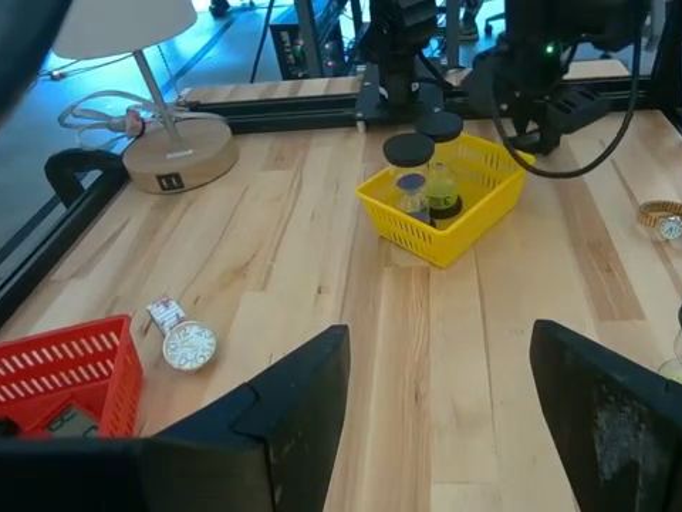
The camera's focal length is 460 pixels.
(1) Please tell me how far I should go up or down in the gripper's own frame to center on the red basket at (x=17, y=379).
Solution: down by 14.9 cm
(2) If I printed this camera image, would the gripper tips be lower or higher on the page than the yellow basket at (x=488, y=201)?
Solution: lower
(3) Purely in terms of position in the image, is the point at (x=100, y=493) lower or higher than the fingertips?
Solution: lower
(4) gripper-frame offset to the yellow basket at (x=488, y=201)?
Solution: right by 6.6 cm; down by 3.8 cm; forward by 32.0 cm
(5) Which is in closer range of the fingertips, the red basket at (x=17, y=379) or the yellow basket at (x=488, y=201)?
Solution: yellow basket
